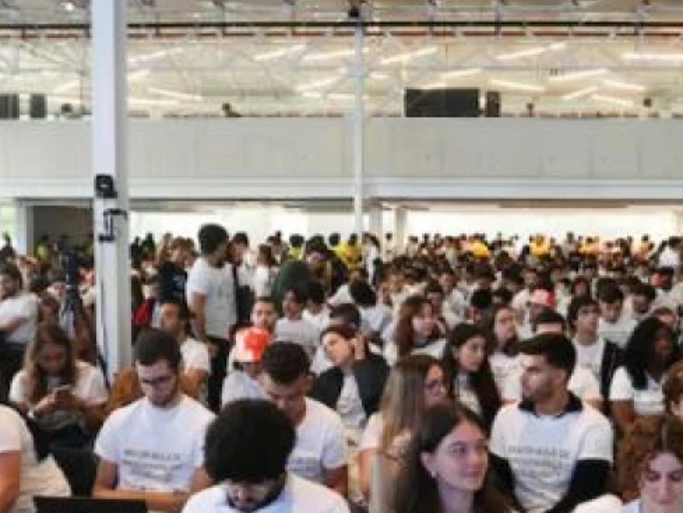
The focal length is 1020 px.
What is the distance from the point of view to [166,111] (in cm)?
3032

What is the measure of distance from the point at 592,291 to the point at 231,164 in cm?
1245

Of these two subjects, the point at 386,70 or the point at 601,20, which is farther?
the point at 386,70

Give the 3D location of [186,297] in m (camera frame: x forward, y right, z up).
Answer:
(11.09, -1.61, -0.43)

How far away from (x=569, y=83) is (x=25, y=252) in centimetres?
1489

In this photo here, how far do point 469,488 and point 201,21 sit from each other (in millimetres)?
17845

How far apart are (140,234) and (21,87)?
5.28 meters

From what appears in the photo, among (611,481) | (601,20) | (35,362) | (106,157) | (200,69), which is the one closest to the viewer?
(611,481)

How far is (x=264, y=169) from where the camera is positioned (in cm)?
2191

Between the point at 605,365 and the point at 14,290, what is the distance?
6.50 metres

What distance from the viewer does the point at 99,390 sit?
21.3 feet

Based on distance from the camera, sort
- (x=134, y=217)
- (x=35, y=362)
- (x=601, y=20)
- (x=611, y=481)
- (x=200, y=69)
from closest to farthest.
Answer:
(x=611, y=481) → (x=35, y=362) → (x=601, y=20) → (x=200, y=69) → (x=134, y=217)

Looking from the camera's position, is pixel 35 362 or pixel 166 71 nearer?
pixel 35 362

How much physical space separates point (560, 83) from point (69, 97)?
13443 mm

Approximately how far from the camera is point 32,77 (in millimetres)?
29210

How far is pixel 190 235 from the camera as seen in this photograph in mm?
29712

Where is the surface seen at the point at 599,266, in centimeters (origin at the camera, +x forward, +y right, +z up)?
(1657, 429, -16)

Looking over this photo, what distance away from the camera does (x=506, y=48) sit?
2393cm

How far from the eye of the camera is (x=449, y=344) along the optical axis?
6230 millimetres

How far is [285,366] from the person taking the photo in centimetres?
470

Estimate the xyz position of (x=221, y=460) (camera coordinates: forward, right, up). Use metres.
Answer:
(3.26, -0.37, -0.64)

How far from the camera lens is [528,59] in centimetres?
2232

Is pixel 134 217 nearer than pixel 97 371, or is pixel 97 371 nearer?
pixel 97 371
